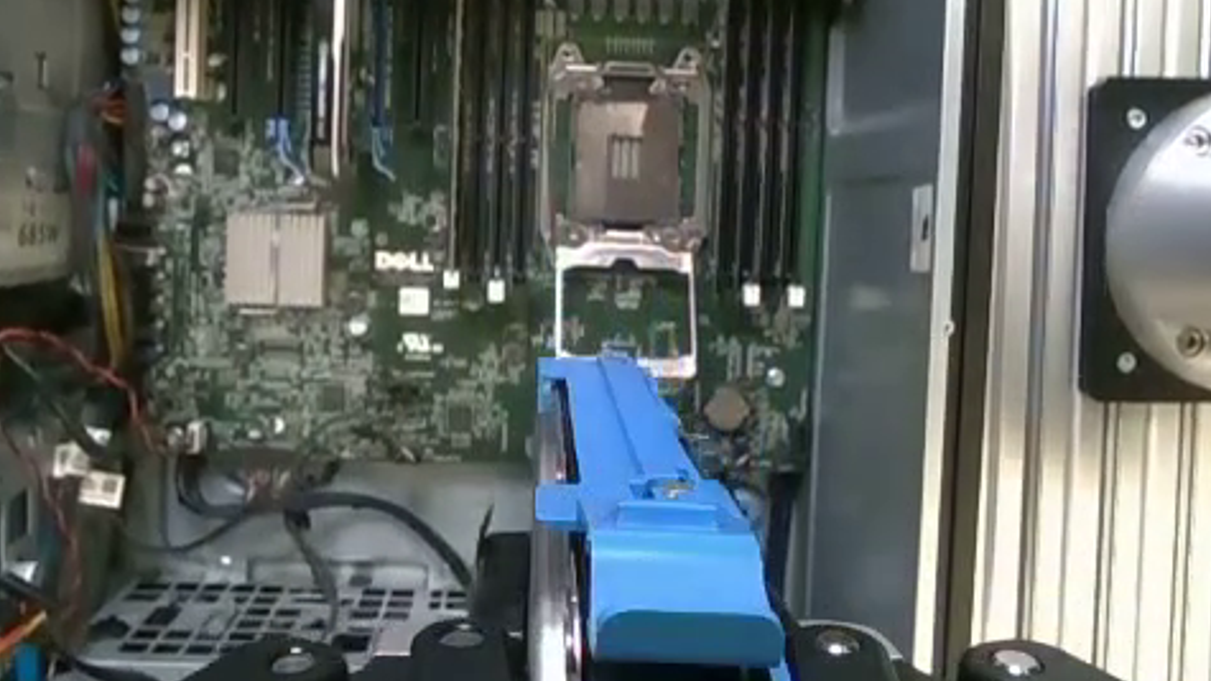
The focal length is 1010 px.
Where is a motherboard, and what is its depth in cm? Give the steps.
Location: (480, 87)
Endpoints: (150, 128), (820, 152)
Apparent span = √((820 - 150)² + (152 - 128)²) = 670 px
Physical span ≈ 30.7 cm
Distance = focal length × physical span / apparent span = 1010 × 30.7 / 670 = 46.3 cm
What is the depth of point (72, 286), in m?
0.46
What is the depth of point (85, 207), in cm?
39.5
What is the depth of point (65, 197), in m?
0.43
